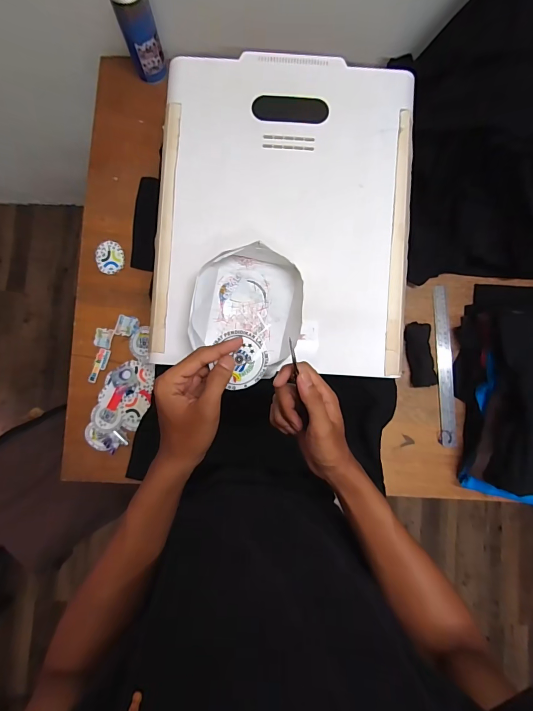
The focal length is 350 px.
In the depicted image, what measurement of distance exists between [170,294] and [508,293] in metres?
0.669

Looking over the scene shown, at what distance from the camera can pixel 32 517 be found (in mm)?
899

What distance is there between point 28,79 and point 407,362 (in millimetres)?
1936

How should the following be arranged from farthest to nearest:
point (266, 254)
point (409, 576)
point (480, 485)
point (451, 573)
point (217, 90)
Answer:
1. point (451, 573)
2. point (480, 485)
3. point (217, 90)
4. point (266, 254)
5. point (409, 576)

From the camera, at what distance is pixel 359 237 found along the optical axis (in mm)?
559

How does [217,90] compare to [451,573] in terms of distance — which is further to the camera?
[451,573]

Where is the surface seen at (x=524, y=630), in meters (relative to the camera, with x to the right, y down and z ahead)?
(1.050, 1.117, 1.438)

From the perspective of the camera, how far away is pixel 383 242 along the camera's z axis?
558mm

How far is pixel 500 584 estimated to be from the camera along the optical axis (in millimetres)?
1458

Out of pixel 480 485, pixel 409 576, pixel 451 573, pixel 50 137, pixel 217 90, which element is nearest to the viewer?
pixel 409 576

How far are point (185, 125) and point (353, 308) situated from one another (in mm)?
401

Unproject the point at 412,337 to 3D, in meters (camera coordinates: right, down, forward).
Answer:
(0.295, -0.038, 0.711)

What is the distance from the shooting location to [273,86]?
57.0 centimetres

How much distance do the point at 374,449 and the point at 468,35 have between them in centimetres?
71.5

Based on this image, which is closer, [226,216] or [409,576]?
[409,576]

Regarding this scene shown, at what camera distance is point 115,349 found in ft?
2.326

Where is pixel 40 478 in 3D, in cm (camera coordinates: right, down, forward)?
(-59.0, 32.1, 90.2)

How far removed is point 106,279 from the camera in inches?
28.13

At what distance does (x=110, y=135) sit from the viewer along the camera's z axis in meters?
0.753

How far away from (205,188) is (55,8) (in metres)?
1.570

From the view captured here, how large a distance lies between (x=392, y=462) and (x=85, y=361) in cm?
65.6

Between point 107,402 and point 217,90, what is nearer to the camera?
point 217,90

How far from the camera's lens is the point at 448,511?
1479mm
